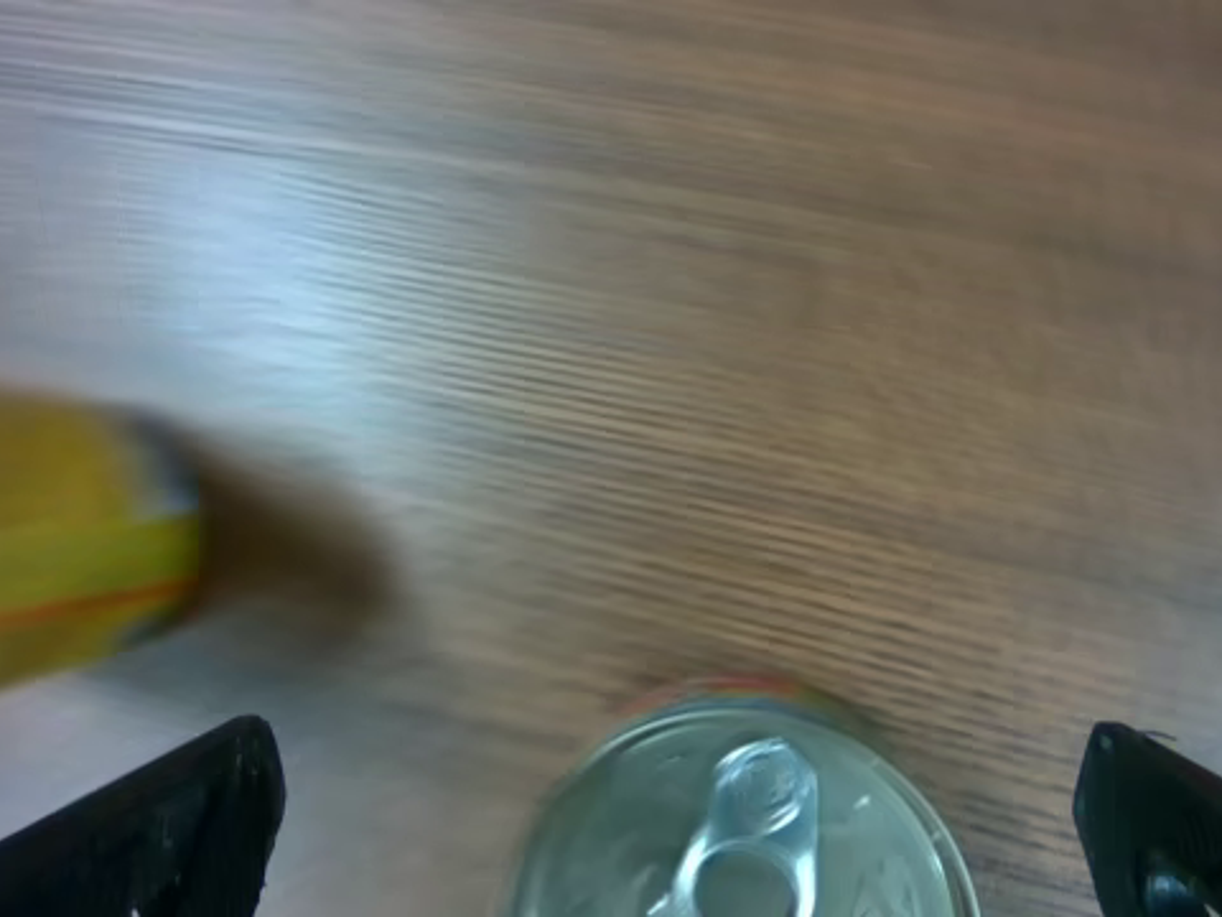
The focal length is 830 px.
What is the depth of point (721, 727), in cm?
13.4
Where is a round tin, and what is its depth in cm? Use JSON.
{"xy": [734, 813], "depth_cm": 12.8}
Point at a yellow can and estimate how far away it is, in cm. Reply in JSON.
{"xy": [34, 492], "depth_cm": 13.6}
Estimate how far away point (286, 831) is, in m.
0.168
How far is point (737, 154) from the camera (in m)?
0.168
